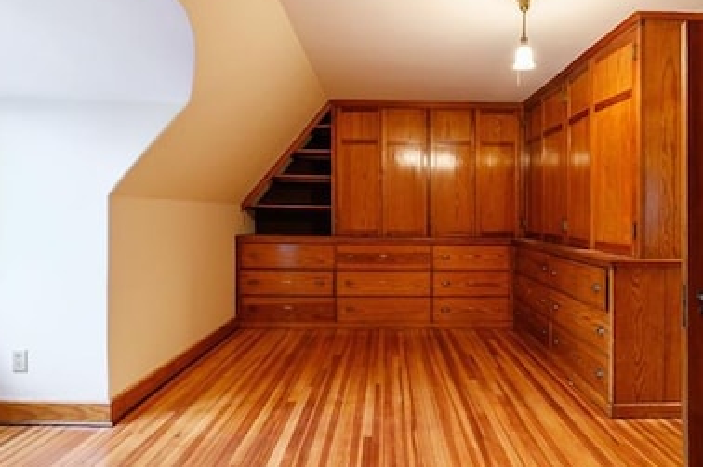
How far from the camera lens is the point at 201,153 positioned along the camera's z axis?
332 centimetres

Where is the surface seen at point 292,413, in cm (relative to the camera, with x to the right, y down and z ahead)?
(-31, 100, 290)

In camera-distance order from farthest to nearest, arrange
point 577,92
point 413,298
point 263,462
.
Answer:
1. point 413,298
2. point 577,92
3. point 263,462

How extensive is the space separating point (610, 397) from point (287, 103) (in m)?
3.04

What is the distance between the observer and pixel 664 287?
263 cm

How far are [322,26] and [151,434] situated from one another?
95.3 inches

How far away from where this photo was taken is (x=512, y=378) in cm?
336

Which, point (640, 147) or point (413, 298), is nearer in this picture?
point (640, 147)

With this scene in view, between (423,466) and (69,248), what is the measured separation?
7.06 ft

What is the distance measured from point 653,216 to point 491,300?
2264mm

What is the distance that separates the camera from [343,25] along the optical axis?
281 cm

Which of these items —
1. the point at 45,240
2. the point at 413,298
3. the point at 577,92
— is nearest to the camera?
the point at 45,240

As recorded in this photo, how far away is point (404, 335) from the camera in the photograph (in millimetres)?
4578

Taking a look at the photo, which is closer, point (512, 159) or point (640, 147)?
point (640, 147)

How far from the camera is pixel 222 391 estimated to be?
3292 mm

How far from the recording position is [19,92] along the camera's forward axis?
2.72 metres

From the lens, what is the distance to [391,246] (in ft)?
15.6

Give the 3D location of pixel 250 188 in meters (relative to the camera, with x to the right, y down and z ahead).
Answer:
(-0.98, -0.46, 4.92)

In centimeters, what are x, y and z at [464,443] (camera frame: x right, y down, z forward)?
(57, 102, 246)

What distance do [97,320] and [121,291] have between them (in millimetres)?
203

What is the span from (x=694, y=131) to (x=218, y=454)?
8.13 feet

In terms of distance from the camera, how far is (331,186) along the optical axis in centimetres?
497

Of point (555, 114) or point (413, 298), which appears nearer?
point (555, 114)
